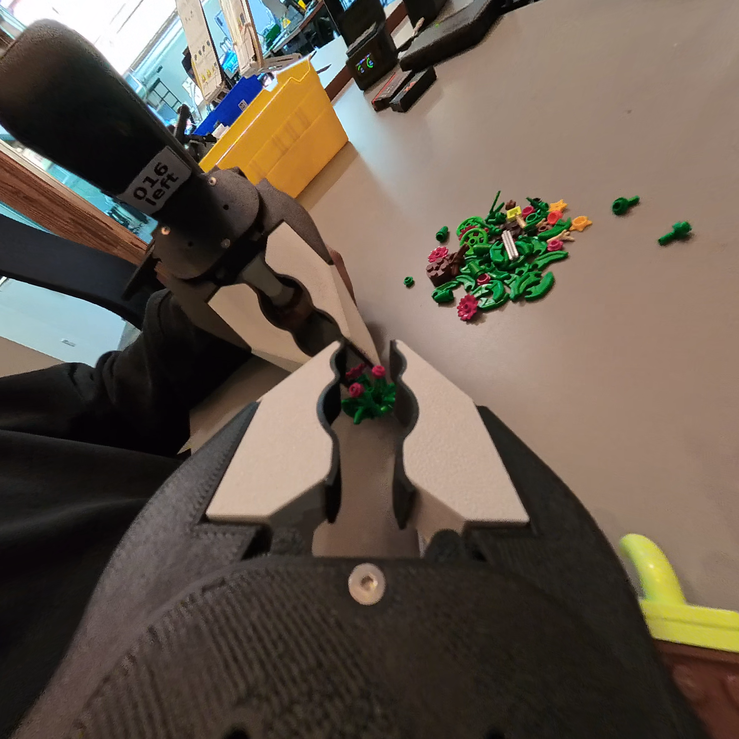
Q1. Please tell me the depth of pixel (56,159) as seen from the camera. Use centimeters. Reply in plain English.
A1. The distance between the lens and pixel (56,159) is 12.2 cm.

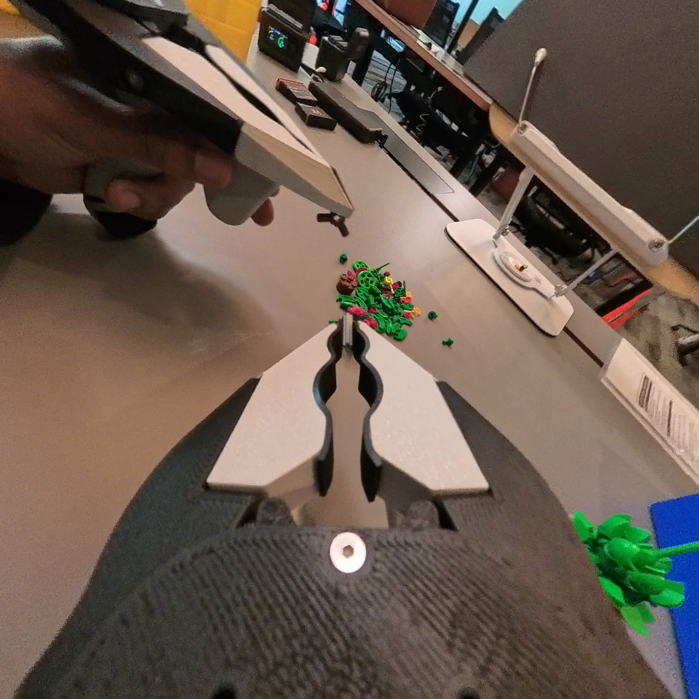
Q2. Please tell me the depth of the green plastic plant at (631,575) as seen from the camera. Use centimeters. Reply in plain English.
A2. The distance between the lens and the green plastic plant at (631,575) is 13.1 cm.

